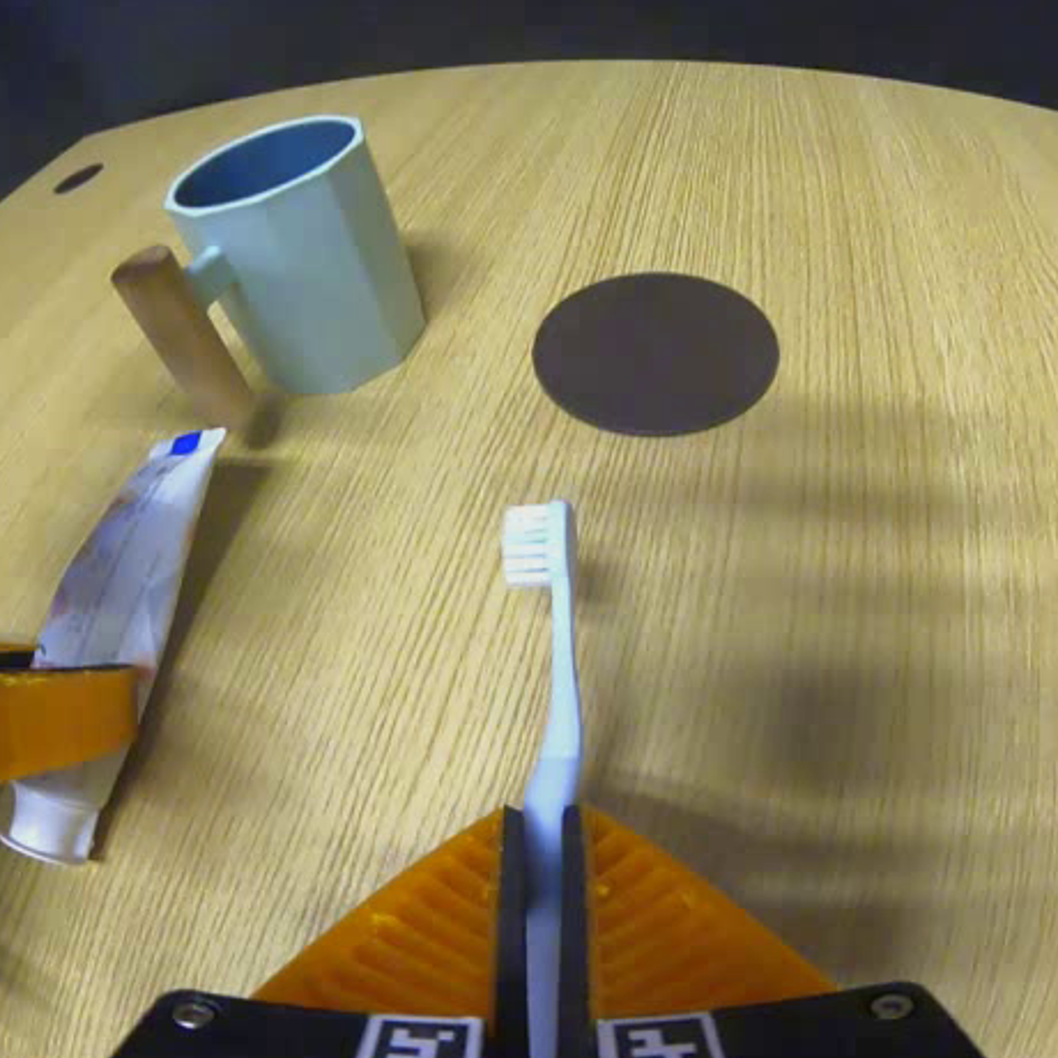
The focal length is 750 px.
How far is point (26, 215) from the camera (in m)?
0.472
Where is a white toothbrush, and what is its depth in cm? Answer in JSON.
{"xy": [539, 527], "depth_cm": 17.9}
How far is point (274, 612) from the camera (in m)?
0.203
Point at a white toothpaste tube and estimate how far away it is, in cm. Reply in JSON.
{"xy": [111, 619], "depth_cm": 18.9}
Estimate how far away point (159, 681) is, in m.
0.194
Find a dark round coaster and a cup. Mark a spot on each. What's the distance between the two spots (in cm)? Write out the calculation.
Dark round coaster: at (652, 343), depth ≈ 24.1 cm
Cup: at (274, 201), depth ≈ 19.2 cm
Difference in the image plane ≈ 12.2 cm
Depth difference = 24.1 - 19.2 = 4.9 cm
Distance = √(difference in the image plane² + depth difference²) = √(12.2² + 4.9²) = 13.1 cm
